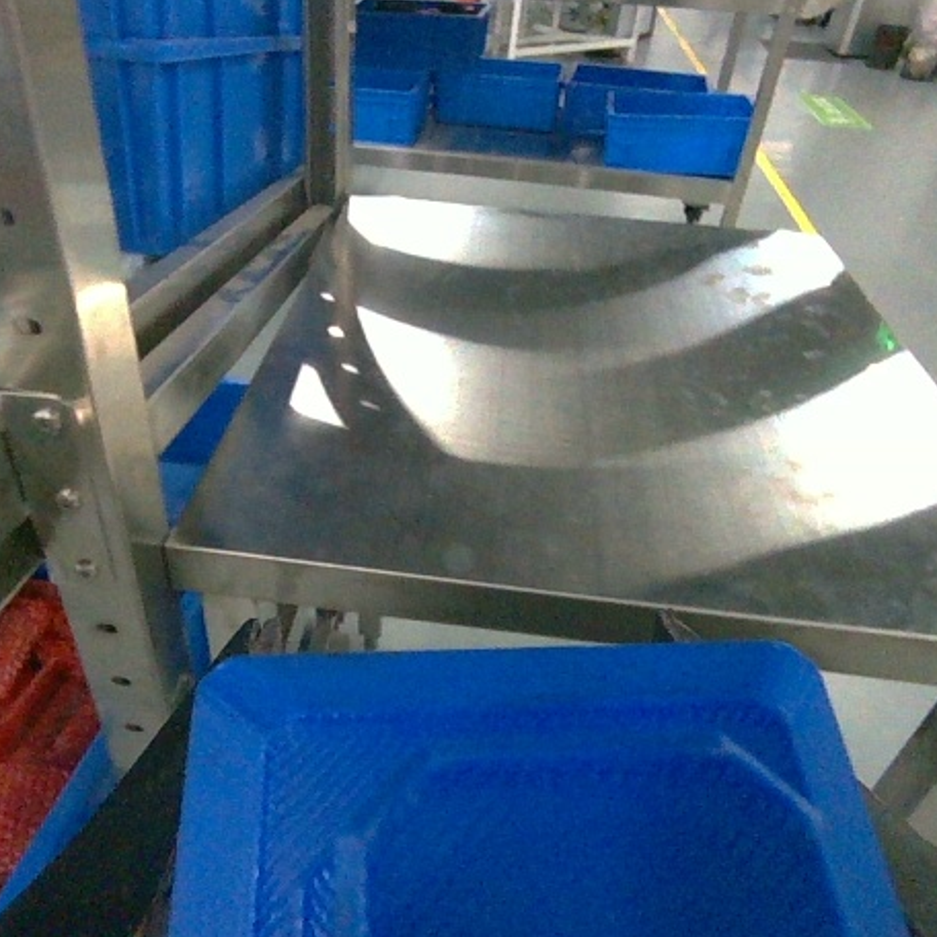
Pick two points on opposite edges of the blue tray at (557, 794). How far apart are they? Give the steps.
Physical span ≈ 5.0 cm
Endpoints: (183, 794), (861, 794)
Span in the image = 861 − 183 = 678 px
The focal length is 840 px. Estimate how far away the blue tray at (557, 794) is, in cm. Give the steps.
Distance from the camera = focal length × physical span / span in the image = 840 × 5.0 / 678 = 6.2 cm
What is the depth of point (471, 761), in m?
0.061
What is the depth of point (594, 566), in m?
0.477
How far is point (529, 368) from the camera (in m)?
0.675
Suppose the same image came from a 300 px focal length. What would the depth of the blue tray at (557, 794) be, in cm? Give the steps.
Distance from the camera = focal length × physical span / span in the image = 300 × 5.0 / 678 = 2.2 cm
